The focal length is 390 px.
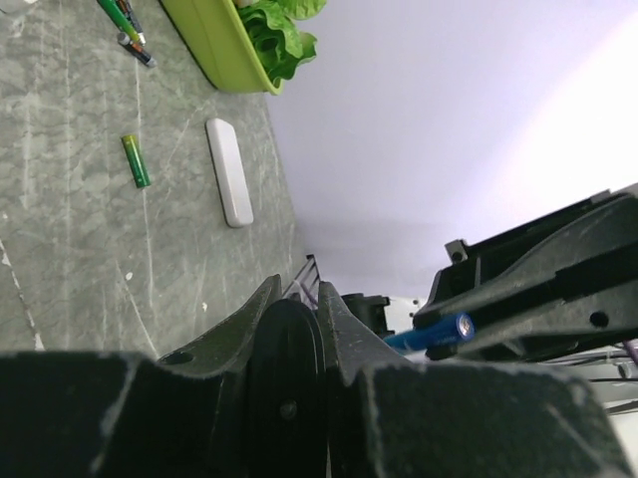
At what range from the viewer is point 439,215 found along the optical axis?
0.78m

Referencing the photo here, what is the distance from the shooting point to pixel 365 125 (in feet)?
2.50

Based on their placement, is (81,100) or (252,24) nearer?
(81,100)

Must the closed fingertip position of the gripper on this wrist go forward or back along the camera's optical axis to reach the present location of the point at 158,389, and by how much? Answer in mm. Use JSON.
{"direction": "back", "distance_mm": 116}

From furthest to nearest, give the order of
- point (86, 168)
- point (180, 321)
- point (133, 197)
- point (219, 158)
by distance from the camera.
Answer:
point (219, 158)
point (180, 321)
point (133, 197)
point (86, 168)

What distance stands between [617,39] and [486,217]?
0.36 m

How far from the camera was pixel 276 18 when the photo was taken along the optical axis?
0.48 metres

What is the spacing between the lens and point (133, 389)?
1.27 inches

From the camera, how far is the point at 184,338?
34.6cm

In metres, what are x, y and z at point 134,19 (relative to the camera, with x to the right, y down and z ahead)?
(-0.167, -0.203, 0.352)

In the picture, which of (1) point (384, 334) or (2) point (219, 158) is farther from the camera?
(1) point (384, 334)

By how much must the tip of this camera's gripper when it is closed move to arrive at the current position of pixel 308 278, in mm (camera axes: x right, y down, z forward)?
(-13, 56, 637)

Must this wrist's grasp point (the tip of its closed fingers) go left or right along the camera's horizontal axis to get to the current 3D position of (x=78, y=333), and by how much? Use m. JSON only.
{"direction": "left", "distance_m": 0.143}

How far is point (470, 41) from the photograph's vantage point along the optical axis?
694 millimetres

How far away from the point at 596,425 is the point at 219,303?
0.41 m

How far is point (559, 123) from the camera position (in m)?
0.70

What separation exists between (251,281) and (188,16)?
318 millimetres

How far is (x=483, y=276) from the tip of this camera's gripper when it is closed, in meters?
0.10

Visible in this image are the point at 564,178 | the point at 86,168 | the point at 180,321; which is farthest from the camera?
the point at 564,178

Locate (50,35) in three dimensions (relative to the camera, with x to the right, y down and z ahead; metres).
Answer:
(-0.184, -0.142, 0.266)

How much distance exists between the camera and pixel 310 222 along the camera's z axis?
83.2cm

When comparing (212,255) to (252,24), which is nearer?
(212,255)

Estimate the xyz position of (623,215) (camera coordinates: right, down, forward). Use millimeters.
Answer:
(141, -12, 178)

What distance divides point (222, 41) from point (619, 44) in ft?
2.19

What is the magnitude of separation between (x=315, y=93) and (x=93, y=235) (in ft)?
1.94

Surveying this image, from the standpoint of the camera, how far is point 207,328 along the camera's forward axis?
38.6 centimetres

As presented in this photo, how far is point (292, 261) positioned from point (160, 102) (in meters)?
0.39
